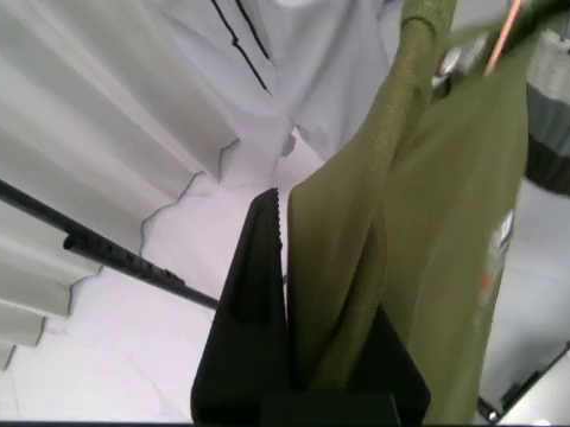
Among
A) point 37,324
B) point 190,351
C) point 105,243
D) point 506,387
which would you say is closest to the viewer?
point 105,243

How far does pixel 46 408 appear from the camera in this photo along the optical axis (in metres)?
1.306

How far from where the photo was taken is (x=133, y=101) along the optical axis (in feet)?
3.656

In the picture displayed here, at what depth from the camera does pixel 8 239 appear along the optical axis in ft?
3.788

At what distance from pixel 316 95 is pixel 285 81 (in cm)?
5.1

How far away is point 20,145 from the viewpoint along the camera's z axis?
1028mm

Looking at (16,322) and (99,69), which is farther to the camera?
(16,322)

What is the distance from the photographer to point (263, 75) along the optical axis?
1.818 feet

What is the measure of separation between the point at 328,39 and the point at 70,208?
105.7 centimetres

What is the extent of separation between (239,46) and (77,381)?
133.9 centimetres

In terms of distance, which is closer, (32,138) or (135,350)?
(32,138)

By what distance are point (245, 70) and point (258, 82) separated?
2.6 centimetres

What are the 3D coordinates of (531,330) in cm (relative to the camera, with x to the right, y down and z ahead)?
(57.9, 27.7, 95.0)

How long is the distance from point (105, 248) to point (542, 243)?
1.035 m

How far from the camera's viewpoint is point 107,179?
1.289 metres

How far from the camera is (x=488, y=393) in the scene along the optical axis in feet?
2.996

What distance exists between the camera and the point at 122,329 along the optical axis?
1342 millimetres

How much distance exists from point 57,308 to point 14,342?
0.194 metres

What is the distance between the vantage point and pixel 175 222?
1477 mm

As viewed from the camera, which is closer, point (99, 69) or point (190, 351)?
point (99, 69)

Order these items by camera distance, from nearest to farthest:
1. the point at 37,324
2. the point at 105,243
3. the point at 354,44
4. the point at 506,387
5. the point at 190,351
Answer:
1. the point at 354,44
2. the point at 105,243
3. the point at 506,387
4. the point at 190,351
5. the point at 37,324

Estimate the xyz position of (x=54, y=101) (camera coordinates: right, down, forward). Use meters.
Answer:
(-0.634, -0.309, 0.999)

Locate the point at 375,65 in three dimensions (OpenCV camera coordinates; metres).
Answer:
(0.118, -0.193, 0.512)
